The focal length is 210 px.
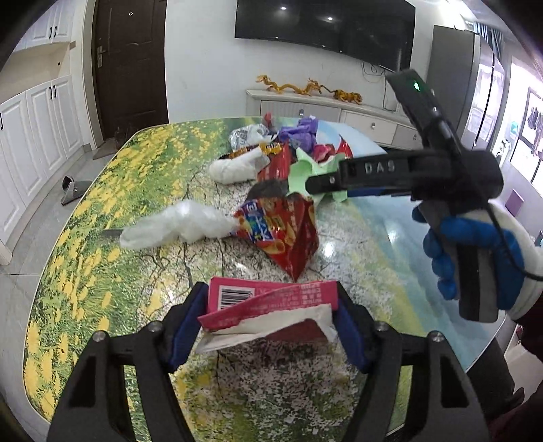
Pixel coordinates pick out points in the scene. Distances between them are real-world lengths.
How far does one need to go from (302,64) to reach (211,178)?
153.6cm

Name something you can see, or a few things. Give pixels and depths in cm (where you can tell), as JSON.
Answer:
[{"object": "torn pink packet", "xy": [271, 295], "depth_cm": 9.1}, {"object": "red snack bag", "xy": [285, 234], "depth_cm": 14.8}, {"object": "green paper", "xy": [305, 169], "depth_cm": 23.1}, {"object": "slipper", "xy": [73, 189]}, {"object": "white tissue wad", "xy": [176, 227], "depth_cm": 16.5}, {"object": "TV", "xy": [325, 24]}]

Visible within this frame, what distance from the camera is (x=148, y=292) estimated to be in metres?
0.14

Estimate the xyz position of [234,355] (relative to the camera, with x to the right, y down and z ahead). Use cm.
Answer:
(-2.2, 8.1, 11.5)

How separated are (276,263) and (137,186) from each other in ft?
0.70

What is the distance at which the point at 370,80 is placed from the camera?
1318 millimetres

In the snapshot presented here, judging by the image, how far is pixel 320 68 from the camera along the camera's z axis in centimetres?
121.4

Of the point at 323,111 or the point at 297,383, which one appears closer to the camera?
the point at 297,383

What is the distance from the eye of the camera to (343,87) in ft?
4.44

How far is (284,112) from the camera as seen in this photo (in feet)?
3.88

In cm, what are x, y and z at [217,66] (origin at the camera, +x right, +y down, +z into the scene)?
(-36.2, -113.5, 109.1)

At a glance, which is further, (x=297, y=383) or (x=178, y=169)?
(x=178, y=169)

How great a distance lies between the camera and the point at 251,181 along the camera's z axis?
25.7cm

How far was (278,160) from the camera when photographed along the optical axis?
0.13 metres

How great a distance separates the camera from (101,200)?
0.709 feet

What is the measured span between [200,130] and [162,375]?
17.42 inches

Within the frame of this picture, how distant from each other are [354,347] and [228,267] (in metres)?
0.12

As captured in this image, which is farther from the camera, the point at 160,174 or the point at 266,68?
the point at 266,68
